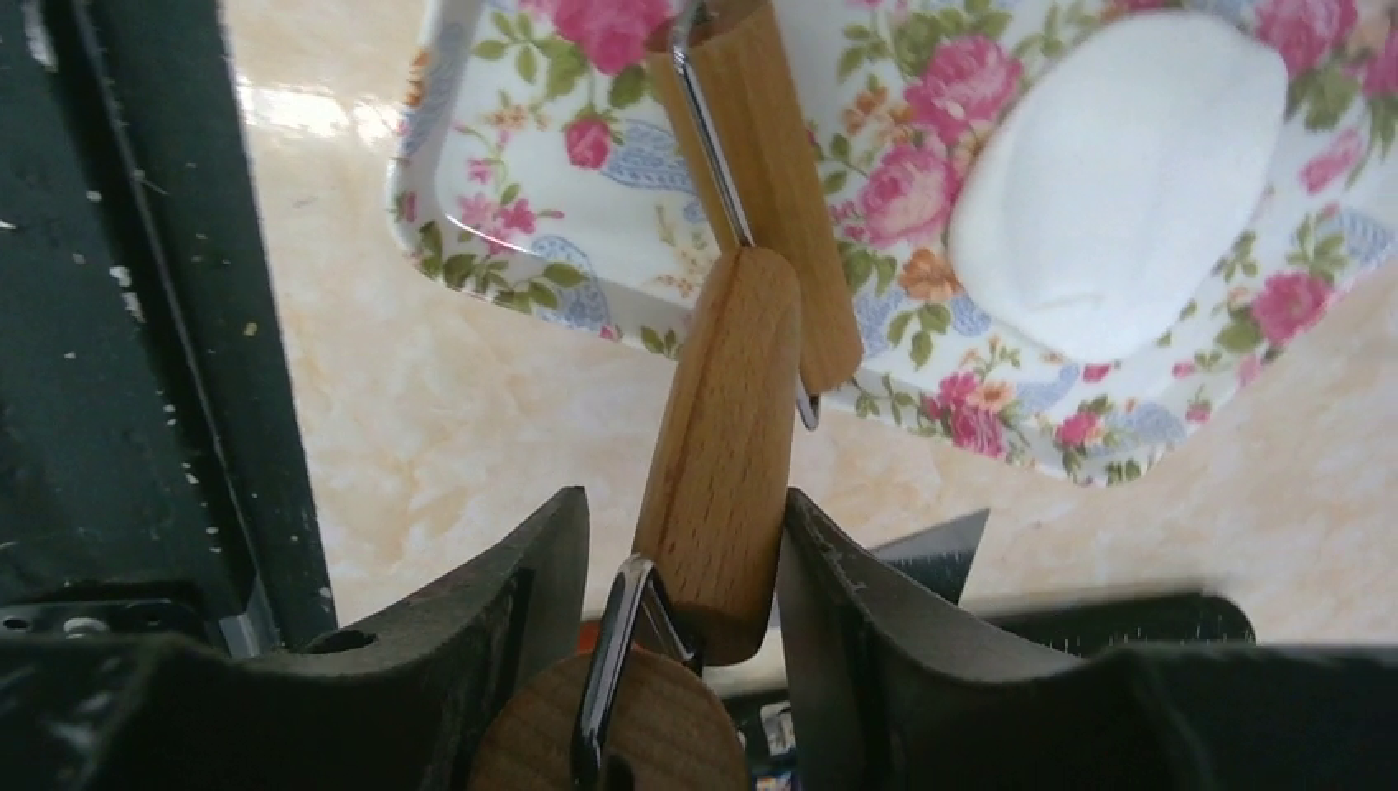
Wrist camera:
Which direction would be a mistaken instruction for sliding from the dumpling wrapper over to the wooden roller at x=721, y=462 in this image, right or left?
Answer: right
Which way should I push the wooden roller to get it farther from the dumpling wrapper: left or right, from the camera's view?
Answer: left
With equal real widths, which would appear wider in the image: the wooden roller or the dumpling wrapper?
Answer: the wooden roller
